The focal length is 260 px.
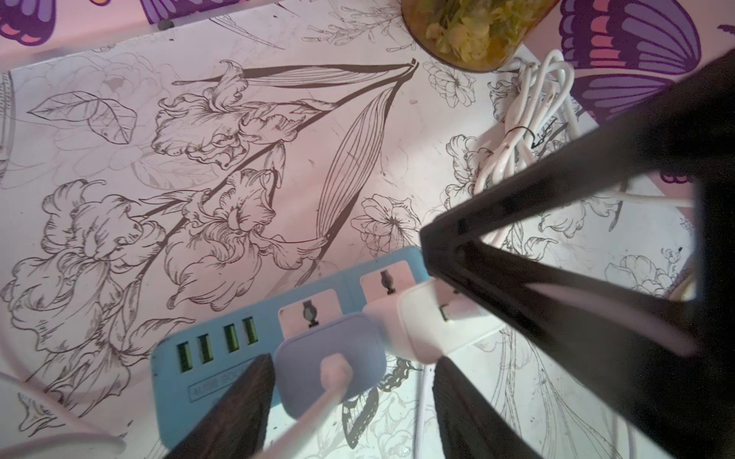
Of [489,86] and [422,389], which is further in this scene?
[489,86]

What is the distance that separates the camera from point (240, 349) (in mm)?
132

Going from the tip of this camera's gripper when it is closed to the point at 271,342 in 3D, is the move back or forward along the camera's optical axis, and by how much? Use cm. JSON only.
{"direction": "forward", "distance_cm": 4.1}

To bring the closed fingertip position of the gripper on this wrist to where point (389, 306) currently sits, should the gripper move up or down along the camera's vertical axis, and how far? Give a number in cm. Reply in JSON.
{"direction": "up", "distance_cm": 2.1}

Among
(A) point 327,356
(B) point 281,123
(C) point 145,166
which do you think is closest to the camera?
(A) point 327,356

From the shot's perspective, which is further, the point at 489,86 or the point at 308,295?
the point at 489,86

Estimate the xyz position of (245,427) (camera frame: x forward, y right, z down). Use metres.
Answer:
(0.072, -0.031, 0.053)

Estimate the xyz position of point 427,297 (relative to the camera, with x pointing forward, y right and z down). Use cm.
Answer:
(9.5, 2.6, 2.5)

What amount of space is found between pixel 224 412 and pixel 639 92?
0.463m

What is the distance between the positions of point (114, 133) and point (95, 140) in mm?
12

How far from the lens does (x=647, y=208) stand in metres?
0.277

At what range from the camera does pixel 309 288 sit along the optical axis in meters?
0.149

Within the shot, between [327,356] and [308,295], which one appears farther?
[308,295]

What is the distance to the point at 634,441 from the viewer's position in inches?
7.54

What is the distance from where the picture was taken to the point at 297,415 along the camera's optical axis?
3.71 inches

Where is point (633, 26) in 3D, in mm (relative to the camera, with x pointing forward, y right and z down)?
(276, 298, -199)

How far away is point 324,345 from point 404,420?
0.105 metres

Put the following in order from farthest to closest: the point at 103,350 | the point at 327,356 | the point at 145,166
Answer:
the point at 145,166
the point at 103,350
the point at 327,356

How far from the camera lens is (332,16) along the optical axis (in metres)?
0.269

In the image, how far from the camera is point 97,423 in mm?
134

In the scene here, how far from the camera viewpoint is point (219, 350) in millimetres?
130

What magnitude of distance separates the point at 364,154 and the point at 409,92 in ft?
0.291

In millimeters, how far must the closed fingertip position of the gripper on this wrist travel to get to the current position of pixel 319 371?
15

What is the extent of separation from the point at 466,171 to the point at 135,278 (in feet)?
0.870

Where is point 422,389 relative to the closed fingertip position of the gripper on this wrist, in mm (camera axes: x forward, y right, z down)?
(78, 44, 53)

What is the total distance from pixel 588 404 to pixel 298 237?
0.249 m

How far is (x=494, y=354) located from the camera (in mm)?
191
